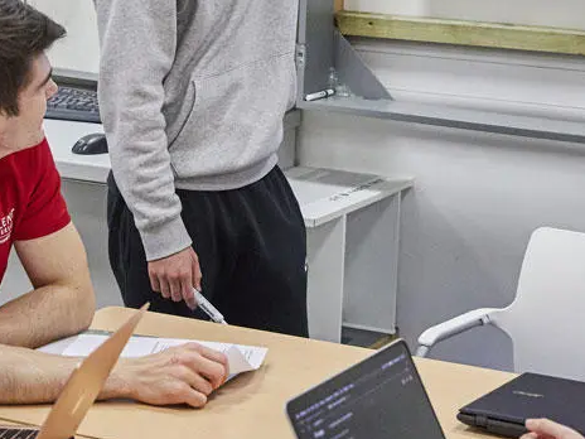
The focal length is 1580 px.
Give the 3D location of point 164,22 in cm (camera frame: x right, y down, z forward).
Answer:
(-22, -33, 264)

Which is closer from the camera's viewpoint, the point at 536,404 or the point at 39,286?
the point at 536,404

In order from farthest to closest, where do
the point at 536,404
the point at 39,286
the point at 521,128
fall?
the point at 521,128 → the point at 39,286 → the point at 536,404

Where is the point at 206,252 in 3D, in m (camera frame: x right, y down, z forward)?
(-0.15, 0.06, 2.80)

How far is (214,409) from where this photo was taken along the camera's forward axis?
2081 millimetres

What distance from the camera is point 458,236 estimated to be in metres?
3.80

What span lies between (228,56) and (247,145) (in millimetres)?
160

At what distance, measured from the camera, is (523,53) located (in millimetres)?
3662

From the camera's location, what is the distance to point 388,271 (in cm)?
385

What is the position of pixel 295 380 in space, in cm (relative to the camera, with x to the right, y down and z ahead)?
(0, 22, 219)

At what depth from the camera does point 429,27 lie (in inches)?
146

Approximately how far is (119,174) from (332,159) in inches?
51.5

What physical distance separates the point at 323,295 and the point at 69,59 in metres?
1.07

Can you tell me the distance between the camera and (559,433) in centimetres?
183

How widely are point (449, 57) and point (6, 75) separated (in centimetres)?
176

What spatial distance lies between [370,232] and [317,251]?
35 cm

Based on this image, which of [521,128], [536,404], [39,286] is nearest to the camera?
[536,404]

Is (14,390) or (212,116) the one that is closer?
(14,390)

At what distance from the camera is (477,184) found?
3.76 m

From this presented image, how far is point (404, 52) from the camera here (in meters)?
3.79

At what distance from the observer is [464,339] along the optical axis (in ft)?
12.4

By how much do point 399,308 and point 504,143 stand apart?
0.50 m

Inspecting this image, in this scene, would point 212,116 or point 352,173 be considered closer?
point 212,116
